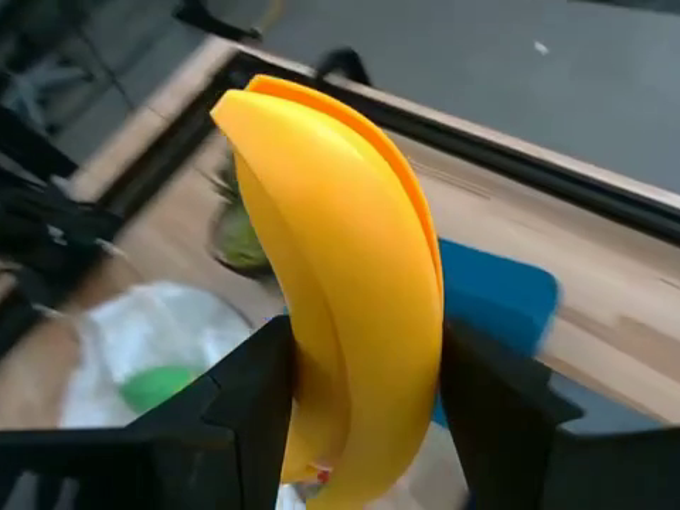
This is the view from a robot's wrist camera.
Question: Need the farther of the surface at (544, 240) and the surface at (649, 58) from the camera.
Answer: The surface at (649, 58)

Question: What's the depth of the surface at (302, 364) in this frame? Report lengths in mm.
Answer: About 94mm

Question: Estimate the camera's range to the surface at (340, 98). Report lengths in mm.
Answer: About 566mm

